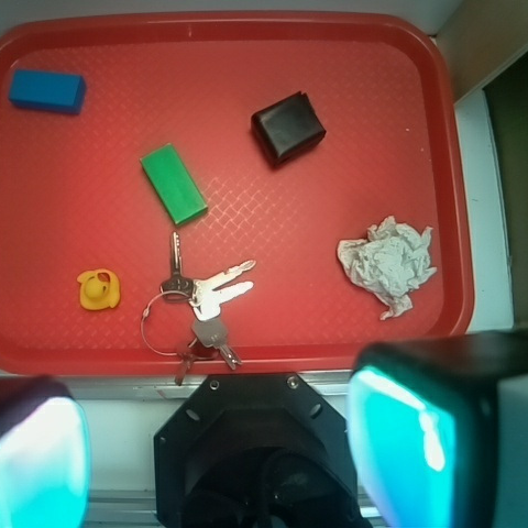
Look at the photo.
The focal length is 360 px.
Operator: To increase the gap between the block at 46,91 and the keys at 200,299 by moving only the block at 46,91, do I sweep it right or left in the image?
A: left
B: right
Robot: A
Operator: Which way in the image would the block at 46,91 need to slide to cover the keys at 200,299, right or left?
A: right
B: left
Robot: A
